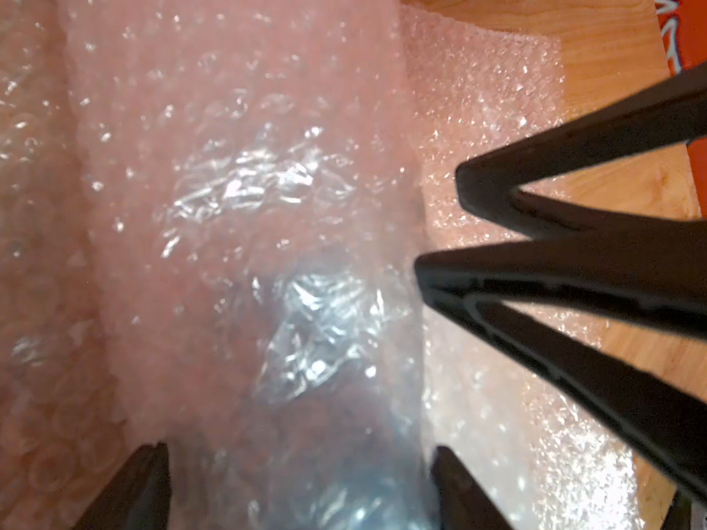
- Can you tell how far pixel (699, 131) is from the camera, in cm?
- Roughly 9.8 cm
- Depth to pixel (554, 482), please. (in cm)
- Roughly 24.2 cm
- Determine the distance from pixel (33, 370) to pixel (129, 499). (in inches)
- Roughly 1.7 in
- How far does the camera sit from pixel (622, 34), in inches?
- Roughly 15.7 in
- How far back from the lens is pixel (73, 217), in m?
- Roughly 0.100 m
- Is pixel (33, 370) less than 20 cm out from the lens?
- Yep
